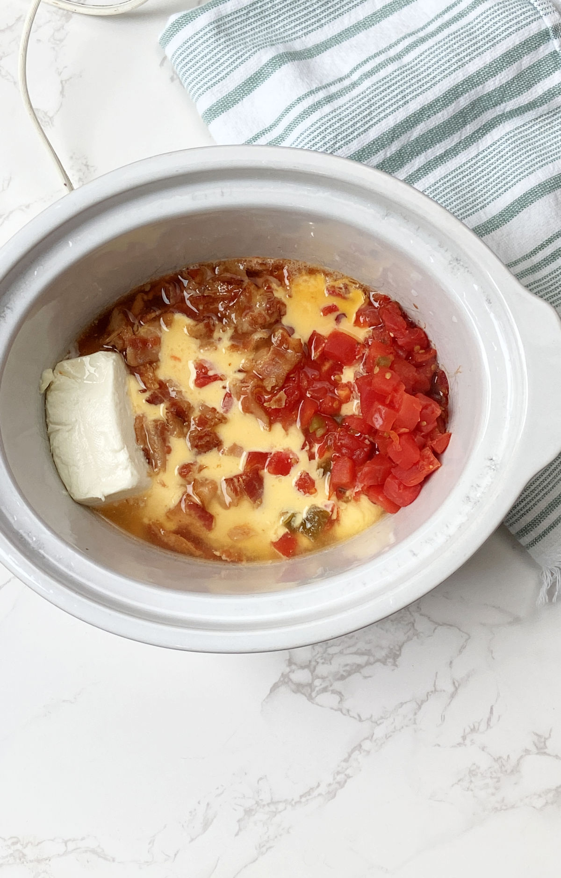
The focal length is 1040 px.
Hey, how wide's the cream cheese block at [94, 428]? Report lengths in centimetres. 6.0 centimetres
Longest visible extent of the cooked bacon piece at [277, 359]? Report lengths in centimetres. 3.9 centimetres
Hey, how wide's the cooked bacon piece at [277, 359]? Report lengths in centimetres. 2.5 centimetres
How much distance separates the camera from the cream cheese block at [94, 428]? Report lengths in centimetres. 73.0 centimetres
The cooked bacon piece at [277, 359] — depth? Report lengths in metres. 0.749 metres
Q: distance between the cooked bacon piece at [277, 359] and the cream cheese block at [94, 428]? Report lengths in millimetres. 140 millimetres
